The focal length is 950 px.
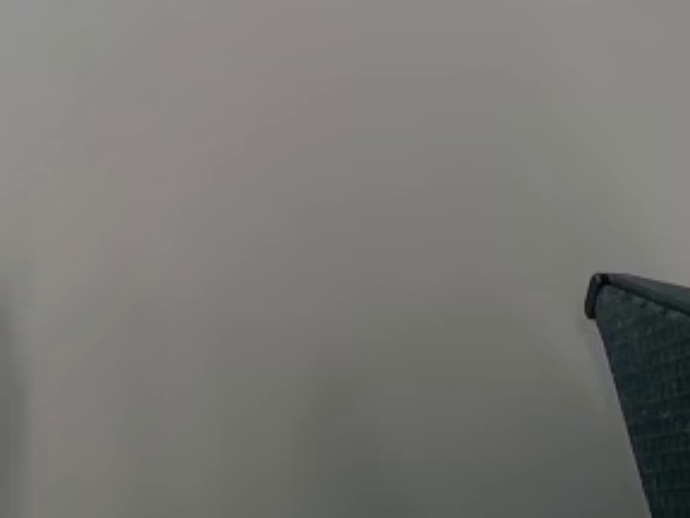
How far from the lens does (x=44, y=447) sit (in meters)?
0.104

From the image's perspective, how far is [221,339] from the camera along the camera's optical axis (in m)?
0.115

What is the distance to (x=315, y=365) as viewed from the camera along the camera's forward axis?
11.4cm

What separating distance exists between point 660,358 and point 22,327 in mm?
71

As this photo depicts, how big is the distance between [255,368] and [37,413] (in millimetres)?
26

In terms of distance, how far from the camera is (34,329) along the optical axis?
0.112 meters

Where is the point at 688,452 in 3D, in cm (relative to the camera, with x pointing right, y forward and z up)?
(2.9, 8.6, -1.6)

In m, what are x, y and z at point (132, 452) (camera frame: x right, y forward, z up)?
(-0.024, 0.105, -0.022)

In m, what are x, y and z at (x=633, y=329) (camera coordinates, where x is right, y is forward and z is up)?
(0.028, 0.100, -0.007)

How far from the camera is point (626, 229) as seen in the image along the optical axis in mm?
133

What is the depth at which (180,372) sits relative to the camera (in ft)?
0.367

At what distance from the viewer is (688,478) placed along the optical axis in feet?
0.282

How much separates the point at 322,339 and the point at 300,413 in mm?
10

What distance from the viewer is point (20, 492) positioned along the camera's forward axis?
100 millimetres

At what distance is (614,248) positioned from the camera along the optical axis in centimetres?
13.0
